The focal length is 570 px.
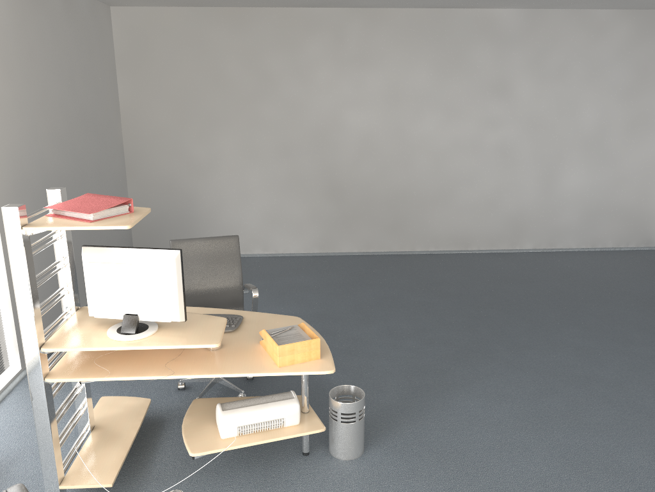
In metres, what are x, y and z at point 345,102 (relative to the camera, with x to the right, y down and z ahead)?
(0.21, -1.75, 6.90)

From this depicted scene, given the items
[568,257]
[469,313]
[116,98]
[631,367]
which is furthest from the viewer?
[568,257]

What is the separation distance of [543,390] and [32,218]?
13.4 feet

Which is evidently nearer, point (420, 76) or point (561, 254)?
point (420, 76)

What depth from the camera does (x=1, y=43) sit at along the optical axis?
4043 mm

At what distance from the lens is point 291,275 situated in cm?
657

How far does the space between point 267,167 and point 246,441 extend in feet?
14.9

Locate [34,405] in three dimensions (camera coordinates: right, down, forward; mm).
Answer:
(-1412, 770, 2737)

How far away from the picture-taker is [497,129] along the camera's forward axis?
7.09 m

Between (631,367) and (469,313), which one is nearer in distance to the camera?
(631,367)

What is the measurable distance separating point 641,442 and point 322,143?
4.77m

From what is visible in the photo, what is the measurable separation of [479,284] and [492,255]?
1195mm

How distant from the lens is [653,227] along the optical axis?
7550 millimetres

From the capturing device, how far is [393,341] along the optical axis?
4818 millimetres

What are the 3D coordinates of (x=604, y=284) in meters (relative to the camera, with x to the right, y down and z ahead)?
(3.05, 0.42, 6.25)

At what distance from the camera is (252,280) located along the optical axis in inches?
251

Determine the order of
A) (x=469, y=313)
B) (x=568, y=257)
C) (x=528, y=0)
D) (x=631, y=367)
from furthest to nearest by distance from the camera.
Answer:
(x=568, y=257) > (x=528, y=0) > (x=469, y=313) > (x=631, y=367)

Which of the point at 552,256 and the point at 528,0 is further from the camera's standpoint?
the point at 552,256

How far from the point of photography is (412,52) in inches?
267

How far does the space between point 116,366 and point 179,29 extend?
492cm

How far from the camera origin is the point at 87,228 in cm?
252

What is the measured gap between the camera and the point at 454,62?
685 cm

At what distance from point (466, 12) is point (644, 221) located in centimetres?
363
